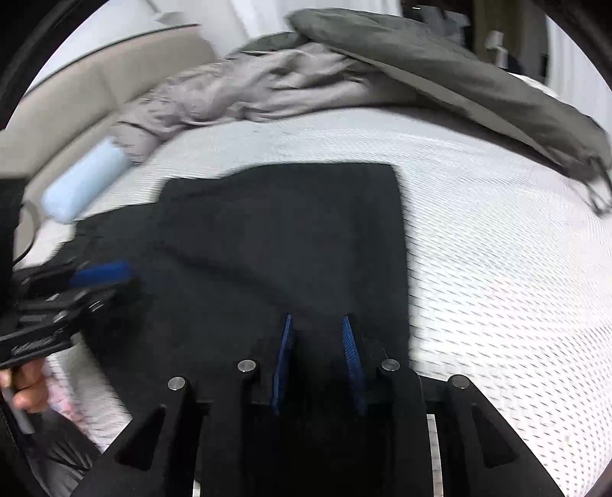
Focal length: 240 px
[request] Does the white bed at (x=497, y=268) appear deeper in the image than the spot at (x=471, y=239)? (yes/no)
[reply] no
[request] Check: the spot at (x=371, y=151) nearer than 0.7 m to camera? (yes/no)
[reply] yes
[request] Is the distance from the camera to the spot at (x=288, y=293) smaller than the distance from the camera to the spot at (x=355, y=229)? (yes/no)
[reply] yes
[request] How far would I have to move to get from the spot at (x=371, y=151) to the white bed at (x=497, y=268) in a straight line? Roughly is fine.
[reply] Around 0.23 m.
[request] Give me the range from the camera to the spot at (x=210, y=270). Roughly is fine.
[reply] Around 0.16 m.
[request] what's the real distance the spot at (x=211, y=107) to the spot at (x=288, y=293)
Roughly is fine.
[reply] Around 0.71 m, point to point.
[request] does the spot at (x=329, y=208) exceed 0.4 m in distance from the camera
(yes/no)
[reply] no
